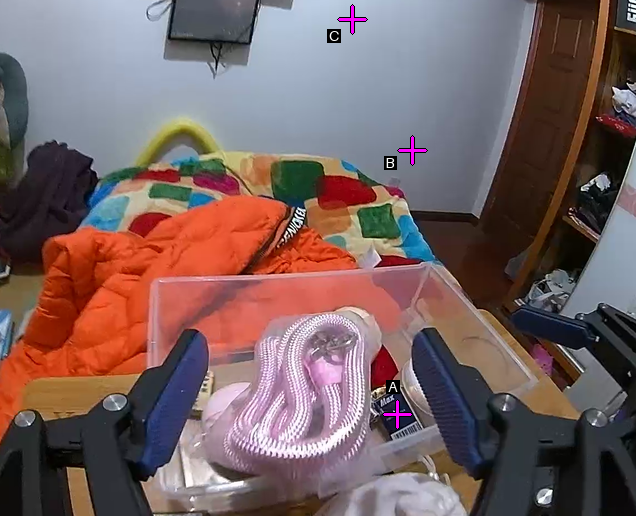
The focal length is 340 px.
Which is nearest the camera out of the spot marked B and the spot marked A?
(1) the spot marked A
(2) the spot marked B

(1)

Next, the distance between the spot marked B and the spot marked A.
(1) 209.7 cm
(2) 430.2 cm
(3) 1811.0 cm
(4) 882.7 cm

(1)

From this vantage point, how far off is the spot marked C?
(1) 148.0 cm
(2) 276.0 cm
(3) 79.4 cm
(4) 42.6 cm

(1)

